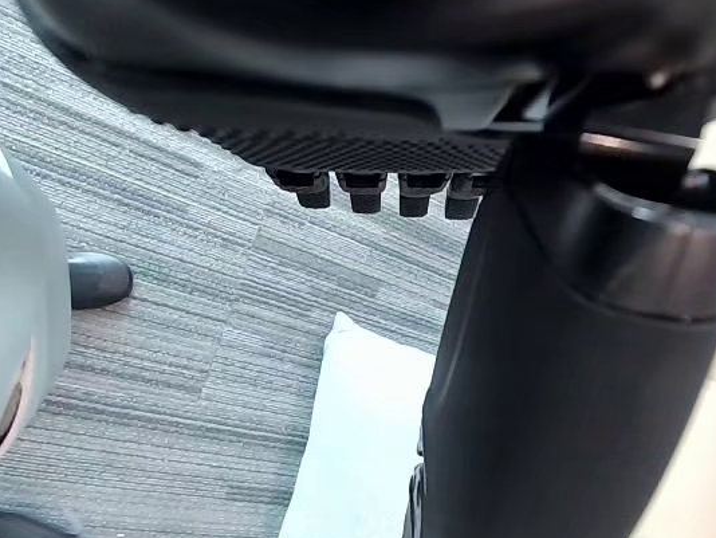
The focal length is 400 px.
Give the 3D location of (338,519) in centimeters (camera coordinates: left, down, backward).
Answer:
(2.1, 28.5, -45.5)

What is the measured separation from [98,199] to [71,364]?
7.90 inches

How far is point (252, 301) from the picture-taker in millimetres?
582

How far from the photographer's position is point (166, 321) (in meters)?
0.55

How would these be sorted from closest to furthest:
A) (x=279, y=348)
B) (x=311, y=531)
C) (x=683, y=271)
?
(x=683, y=271) → (x=311, y=531) → (x=279, y=348)

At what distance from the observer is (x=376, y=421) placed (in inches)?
18.28

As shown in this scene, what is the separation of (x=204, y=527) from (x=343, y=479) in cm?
21.6

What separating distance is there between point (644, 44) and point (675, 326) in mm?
31

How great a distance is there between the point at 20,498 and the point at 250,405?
25.6cm

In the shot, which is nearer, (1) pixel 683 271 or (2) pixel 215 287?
(1) pixel 683 271

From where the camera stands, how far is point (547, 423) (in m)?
0.05

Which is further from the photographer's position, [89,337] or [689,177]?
[89,337]

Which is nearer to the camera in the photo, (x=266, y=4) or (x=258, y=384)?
(x=266, y=4)

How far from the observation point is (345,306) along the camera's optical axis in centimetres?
62.6

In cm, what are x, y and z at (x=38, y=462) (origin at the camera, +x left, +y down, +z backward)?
(36.3, 22.1, -49.0)

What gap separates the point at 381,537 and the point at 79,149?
56.7 centimetres

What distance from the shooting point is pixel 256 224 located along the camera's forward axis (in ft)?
1.94

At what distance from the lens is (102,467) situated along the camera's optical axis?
1.676 feet

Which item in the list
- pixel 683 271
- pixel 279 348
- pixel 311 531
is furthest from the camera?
pixel 279 348

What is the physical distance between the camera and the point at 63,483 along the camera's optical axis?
19.54 inches

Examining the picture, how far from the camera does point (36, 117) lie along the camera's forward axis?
20.29 inches

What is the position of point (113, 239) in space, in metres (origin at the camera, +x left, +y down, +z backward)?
(0.302, -0.036, -0.534)

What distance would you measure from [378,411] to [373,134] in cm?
45.2
